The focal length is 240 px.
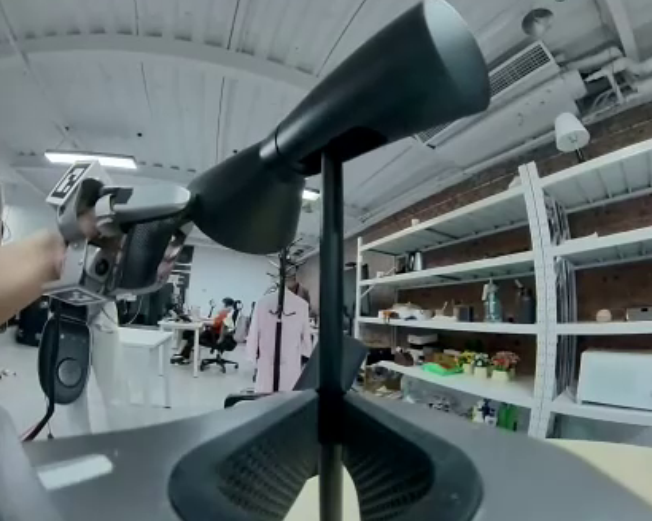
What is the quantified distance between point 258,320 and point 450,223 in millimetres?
1766

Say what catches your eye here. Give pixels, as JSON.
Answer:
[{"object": "thin upright stem", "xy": [325, 351]}]

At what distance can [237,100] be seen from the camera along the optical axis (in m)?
1.932

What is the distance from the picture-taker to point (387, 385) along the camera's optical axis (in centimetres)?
241.0

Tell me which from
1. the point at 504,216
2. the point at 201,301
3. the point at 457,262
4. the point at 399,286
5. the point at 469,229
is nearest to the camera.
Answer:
the point at 504,216

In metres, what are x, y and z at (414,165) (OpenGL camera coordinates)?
(1.072, 1.173, -2.755)

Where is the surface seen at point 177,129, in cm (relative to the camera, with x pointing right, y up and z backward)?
(-161.1, 144.4, -222.5)

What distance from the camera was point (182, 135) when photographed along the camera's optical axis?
2.335 meters

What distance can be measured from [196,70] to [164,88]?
1.304 feet

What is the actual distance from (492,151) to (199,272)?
5015 mm

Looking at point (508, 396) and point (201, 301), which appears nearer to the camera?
point (508, 396)

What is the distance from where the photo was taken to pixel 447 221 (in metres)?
1.787

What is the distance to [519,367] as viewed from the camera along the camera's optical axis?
4.741 ft

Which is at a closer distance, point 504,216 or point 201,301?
point 504,216

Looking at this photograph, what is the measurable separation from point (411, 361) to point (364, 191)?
8.261ft

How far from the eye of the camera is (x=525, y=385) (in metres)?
1.139

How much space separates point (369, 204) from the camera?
3.925 meters

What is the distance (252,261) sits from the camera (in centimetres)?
486.1
